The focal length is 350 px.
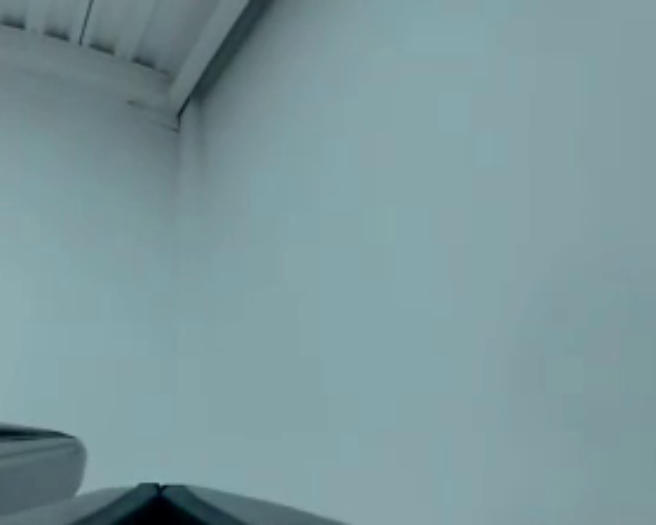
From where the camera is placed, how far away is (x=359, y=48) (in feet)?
3.753

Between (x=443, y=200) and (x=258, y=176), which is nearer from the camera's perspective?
(x=443, y=200)

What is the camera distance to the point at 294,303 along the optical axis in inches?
34.15

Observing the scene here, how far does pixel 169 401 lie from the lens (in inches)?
45.11

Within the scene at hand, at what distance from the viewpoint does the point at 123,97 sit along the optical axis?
1.537 meters

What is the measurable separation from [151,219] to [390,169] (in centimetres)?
102.7

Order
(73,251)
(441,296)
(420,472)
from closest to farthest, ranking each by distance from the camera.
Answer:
(420,472), (441,296), (73,251)

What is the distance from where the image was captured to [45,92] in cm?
126.7

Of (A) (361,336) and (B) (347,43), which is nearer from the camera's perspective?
(A) (361,336)

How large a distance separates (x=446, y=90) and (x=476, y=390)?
688mm

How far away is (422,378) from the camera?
2.046 ft

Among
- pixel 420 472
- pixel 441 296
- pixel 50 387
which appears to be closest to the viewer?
pixel 420 472

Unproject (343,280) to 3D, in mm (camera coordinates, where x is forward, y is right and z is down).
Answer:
(807, 33, 38)

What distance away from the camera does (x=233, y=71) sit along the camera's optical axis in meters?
1.561

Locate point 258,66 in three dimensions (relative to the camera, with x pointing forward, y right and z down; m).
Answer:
(1.430, -0.233, -0.825)

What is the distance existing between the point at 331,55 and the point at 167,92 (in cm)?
94.8

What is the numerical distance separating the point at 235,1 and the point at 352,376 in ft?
5.163

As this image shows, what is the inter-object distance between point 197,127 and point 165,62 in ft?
1.496

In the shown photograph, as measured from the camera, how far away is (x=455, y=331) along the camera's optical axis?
0.643 m

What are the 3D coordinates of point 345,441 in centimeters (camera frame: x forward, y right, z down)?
(63.5, 5.0, 32.5)

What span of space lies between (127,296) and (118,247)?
21.6 centimetres

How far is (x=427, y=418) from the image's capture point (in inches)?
23.06
